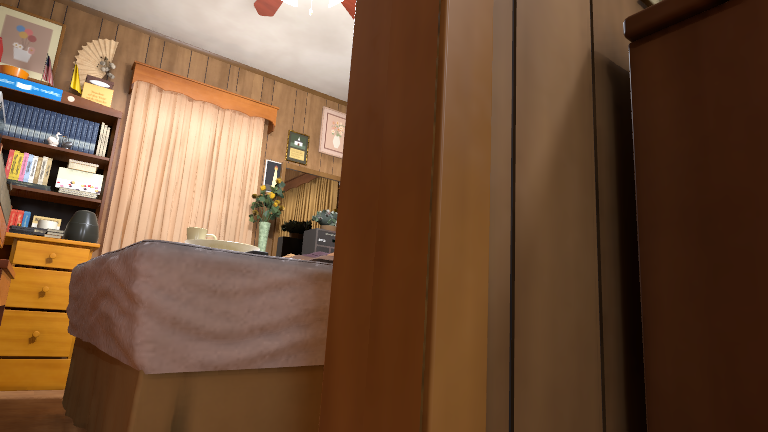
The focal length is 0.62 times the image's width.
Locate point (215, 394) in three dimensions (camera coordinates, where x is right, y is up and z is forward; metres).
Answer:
(-0.452, -0.479, 1.295)

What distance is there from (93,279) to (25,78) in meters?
2.006

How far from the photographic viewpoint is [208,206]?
3.632 metres

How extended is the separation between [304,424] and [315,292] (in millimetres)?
393

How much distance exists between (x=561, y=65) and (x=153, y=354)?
115.6cm

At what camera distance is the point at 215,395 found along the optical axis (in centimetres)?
129.4

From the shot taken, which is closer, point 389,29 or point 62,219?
point 389,29

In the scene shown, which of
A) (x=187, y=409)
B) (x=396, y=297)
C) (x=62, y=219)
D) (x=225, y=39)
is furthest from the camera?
(x=225, y=39)

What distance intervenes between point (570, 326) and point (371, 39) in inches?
12.71

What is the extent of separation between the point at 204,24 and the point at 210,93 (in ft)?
1.623

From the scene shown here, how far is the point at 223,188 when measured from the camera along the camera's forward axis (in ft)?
12.322

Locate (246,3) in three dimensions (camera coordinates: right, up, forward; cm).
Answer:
(-92.4, 142.8, 324.2)

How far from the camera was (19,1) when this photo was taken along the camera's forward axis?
10.428ft

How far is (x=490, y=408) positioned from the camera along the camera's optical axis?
0.360 m

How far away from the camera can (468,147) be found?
1.206ft

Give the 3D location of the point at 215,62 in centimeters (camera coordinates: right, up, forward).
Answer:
(-136.6, 124.4, 391.1)

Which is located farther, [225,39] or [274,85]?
[274,85]

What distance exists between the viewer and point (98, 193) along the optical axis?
3072 millimetres

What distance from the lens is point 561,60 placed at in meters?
0.485

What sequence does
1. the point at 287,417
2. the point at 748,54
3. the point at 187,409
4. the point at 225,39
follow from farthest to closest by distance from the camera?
the point at 225,39
the point at 287,417
the point at 187,409
the point at 748,54

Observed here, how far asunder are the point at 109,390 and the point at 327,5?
265.1 cm

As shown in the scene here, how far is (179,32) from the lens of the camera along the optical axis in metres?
3.634

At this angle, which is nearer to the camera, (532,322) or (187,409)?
(532,322)
